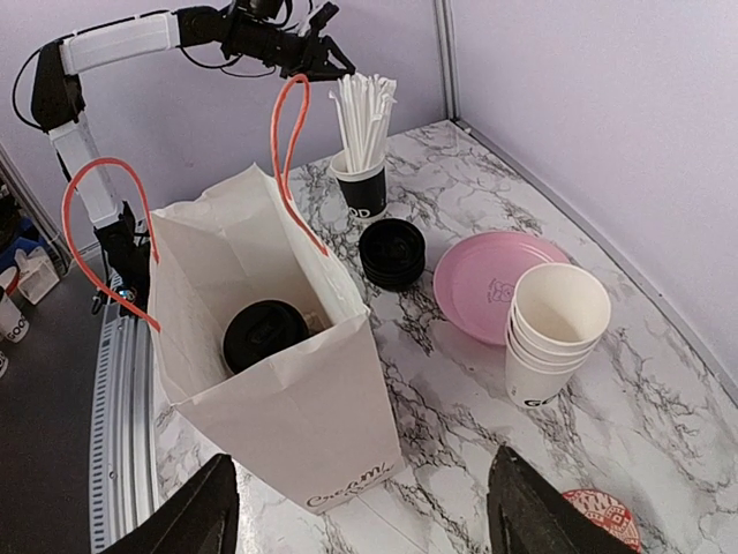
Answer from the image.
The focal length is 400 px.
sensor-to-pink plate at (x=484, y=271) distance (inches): 21.4
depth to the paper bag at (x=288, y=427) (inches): 9.0
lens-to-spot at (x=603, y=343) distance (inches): 17.0
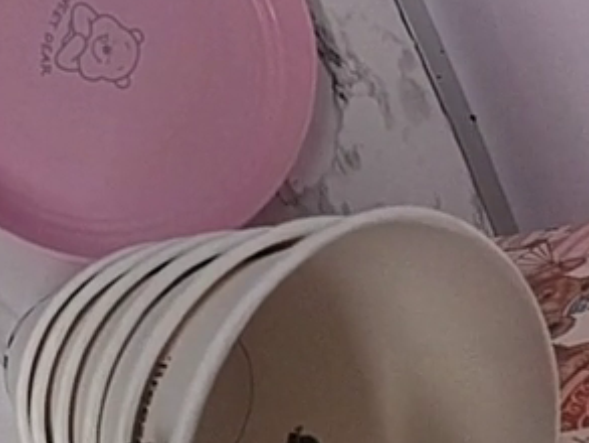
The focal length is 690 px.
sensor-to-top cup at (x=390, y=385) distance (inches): 6.2
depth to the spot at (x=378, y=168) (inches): 14.7
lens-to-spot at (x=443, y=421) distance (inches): 5.9
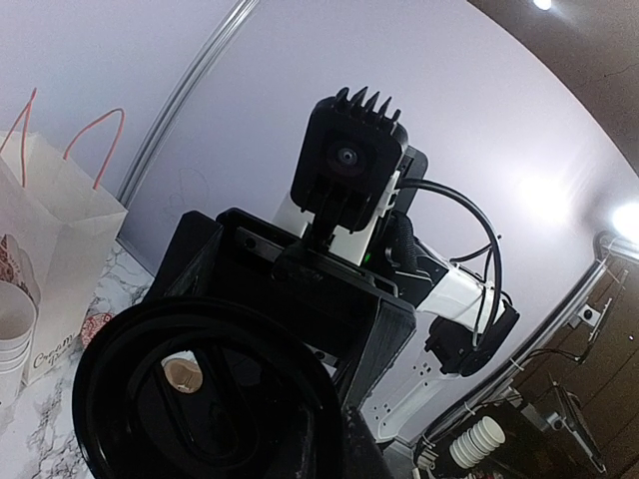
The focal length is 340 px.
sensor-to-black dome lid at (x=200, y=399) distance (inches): 3.9
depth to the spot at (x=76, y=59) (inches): 14.9
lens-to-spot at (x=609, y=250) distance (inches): 23.2
